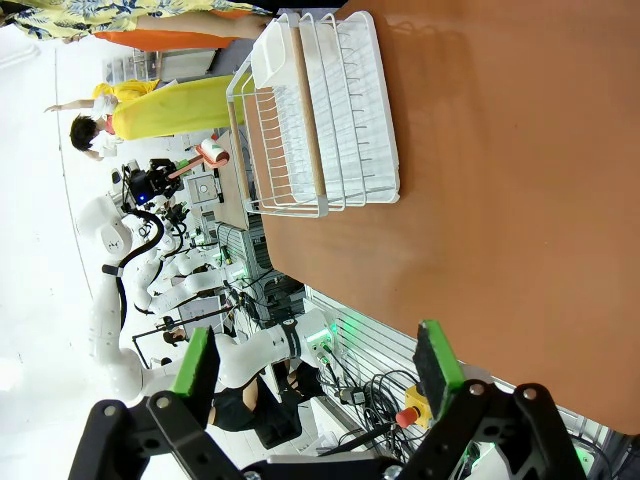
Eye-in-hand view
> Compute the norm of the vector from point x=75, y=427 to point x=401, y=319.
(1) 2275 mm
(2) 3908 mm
2
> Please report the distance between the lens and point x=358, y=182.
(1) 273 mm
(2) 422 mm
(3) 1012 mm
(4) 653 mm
4
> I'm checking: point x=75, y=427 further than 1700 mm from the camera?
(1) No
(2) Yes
2
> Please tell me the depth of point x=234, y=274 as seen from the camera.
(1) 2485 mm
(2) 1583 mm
1
